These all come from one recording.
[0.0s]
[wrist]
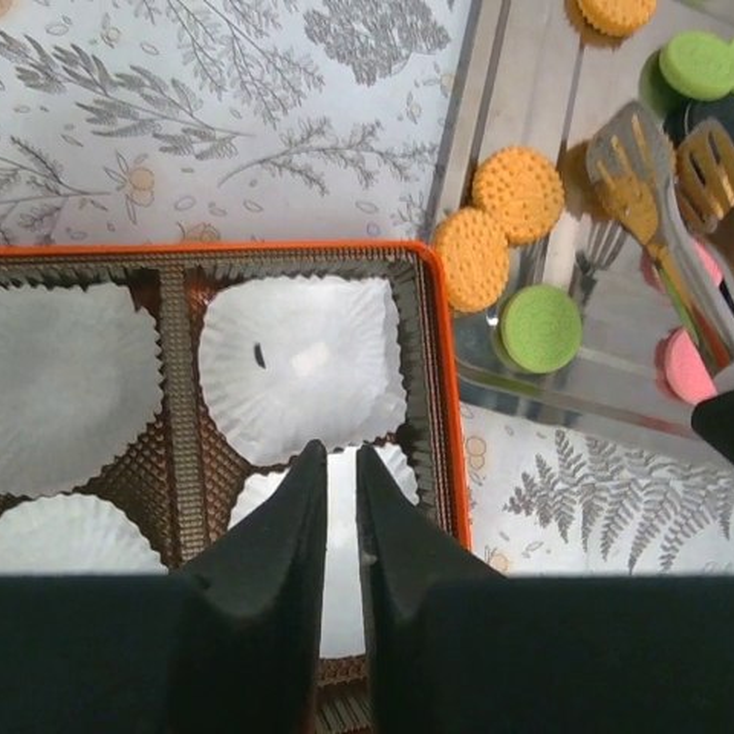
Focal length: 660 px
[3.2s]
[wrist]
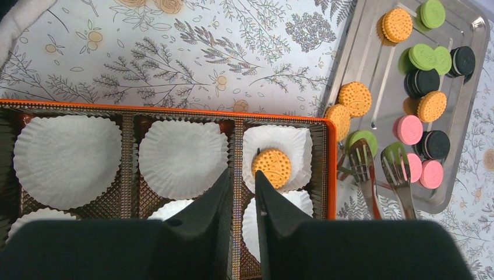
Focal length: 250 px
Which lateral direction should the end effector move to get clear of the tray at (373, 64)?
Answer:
Left
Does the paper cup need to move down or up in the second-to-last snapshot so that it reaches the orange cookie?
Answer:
Up
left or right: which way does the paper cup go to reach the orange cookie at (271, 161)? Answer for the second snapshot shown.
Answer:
Right
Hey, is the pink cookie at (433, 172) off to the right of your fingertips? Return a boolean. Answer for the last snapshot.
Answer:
True
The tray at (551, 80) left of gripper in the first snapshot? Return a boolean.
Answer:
False
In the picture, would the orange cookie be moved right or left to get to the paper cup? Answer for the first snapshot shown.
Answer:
Left
